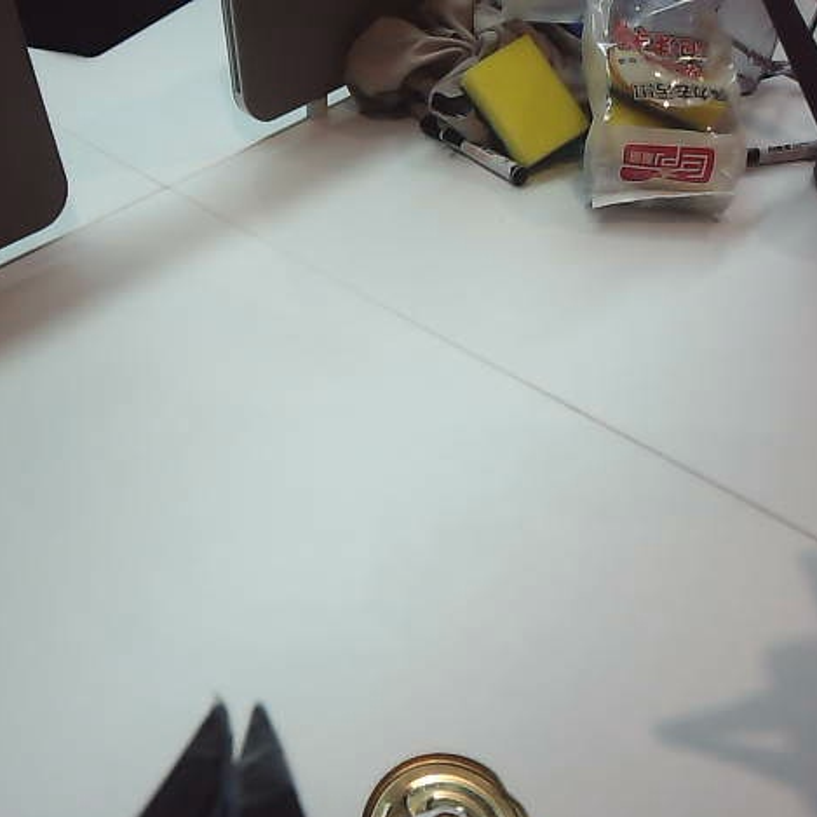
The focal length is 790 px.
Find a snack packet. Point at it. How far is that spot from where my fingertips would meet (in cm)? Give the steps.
Where the fingertips would meet: at (237, 737), depth: about 9.5 cm
Snack packet: at (662, 103), depth: about 63.9 cm
Ahead = object depth - fingertip depth = 63.9 - 9.5 = 54.4 cm
Right of the fingertips: about 28.9 cm
Down from the fingertips: about -29.2 cm
Distance = sqrt(ahead^2 + right^2 + down^2) = sqrt(54.4^2 + 28.9^2 + (-29.2)^2) = 68.2 cm
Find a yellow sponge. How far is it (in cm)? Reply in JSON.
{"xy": [526, 96], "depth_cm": 72.5}
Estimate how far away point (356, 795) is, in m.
0.359
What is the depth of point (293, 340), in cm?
59.4
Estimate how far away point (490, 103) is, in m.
0.723
